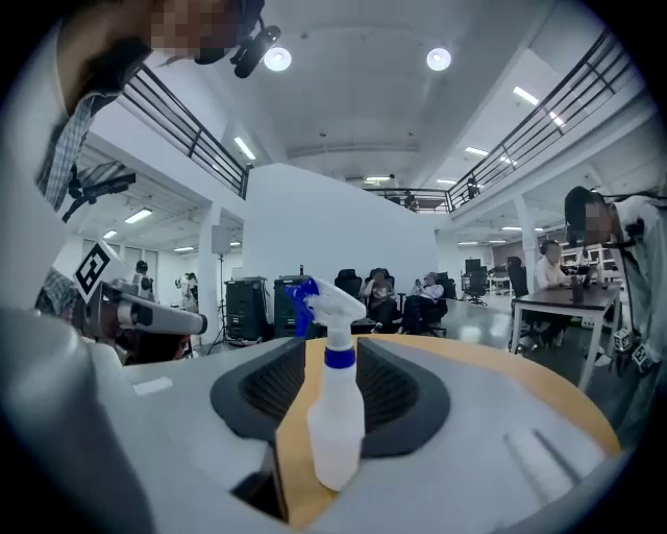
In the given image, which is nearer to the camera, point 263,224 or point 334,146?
point 263,224

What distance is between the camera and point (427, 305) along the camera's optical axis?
1.779m

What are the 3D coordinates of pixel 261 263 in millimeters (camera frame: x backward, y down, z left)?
(-2453, -30, 1208)

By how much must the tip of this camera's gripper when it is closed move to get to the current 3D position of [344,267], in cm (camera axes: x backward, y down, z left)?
(-224.3, -1.7, -15.7)

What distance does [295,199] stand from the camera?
2.569m

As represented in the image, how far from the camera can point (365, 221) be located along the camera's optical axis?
2437 mm

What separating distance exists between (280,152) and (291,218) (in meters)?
2.961

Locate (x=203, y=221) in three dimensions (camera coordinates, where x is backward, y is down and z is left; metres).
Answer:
(-2.043, -0.695, 2.086)

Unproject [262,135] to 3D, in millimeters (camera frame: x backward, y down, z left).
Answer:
(-3103, -3292, 1829)

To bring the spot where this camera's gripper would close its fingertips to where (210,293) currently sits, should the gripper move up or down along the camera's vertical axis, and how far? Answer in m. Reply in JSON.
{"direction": "down", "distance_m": 0.369}

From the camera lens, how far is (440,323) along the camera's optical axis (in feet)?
6.640

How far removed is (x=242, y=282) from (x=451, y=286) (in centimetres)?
297.6

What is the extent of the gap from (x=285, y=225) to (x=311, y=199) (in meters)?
0.626

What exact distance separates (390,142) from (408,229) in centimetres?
296.2

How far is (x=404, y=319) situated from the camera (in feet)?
5.718

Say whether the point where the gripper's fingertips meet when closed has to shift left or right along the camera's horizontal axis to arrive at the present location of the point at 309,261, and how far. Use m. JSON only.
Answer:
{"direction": "left", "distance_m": 0.384}

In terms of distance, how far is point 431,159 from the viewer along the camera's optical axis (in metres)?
3.395

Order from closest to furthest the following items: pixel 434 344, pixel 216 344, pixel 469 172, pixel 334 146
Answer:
pixel 434 344 → pixel 216 344 → pixel 469 172 → pixel 334 146

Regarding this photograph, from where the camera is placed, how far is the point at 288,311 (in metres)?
1.893

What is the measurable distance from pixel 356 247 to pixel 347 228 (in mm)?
337

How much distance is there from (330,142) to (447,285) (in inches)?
169.35

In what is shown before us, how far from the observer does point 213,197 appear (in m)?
1.967

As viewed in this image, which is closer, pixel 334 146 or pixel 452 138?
pixel 452 138

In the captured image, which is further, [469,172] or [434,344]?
[469,172]

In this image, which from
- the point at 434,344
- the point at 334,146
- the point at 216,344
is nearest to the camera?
the point at 434,344

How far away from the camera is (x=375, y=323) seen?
69.01 inches

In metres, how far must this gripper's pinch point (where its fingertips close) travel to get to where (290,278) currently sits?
1.934
